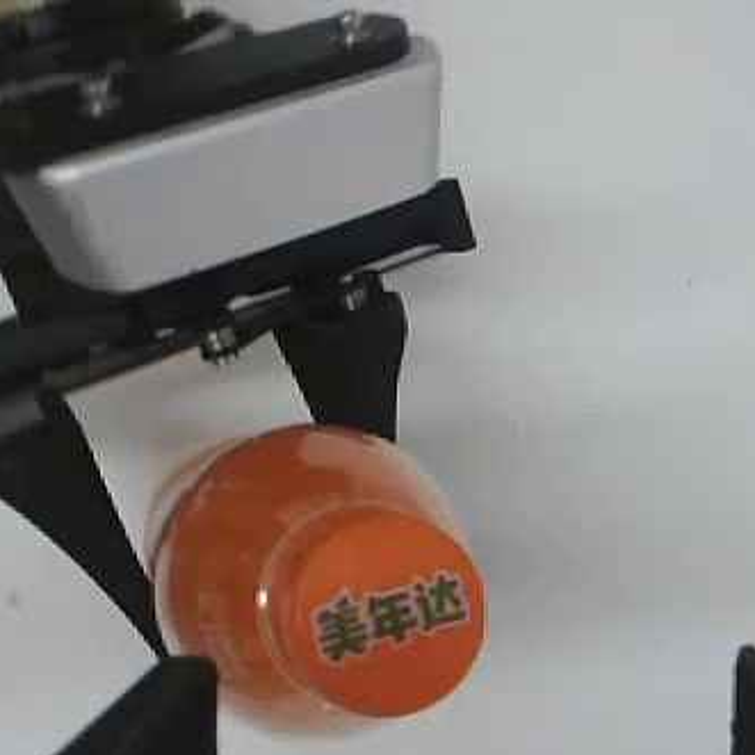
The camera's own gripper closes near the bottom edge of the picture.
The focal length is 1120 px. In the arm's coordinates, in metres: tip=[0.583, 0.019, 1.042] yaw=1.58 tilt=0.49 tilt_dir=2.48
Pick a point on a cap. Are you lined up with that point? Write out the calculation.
Cap: pixel (393, 614)
Going straight down, the gripper lands at: (389, 669)
Gap right in the picture ~ 0.000 m
Gap up in the picture ~ 0.008 m
Picture right, in the arm's axes = (cos(yaw), sin(yaw)) = (cos(1.58), sin(1.58)) = (-0.009, 1.000)
Picture up, in the arm's axes = (-sin(yaw), cos(yaw)) = (-1.000, -0.009)
Move = gap right * picture right + gap up * picture up = 0.000 * (-0.009, 1.000) + 0.008 * (-1.000, -0.009) = (-0.008, 0.000) m
Target = tip + move = (0.583, 0.019) + (-0.008, 0.000) = (0.575, 0.019) m
Length of the move = sqrt((-0.008)**2 + 0.000**2) = 0.008 m
Lined up (within 0.02 m)? 0.008 < 0.02, so yes
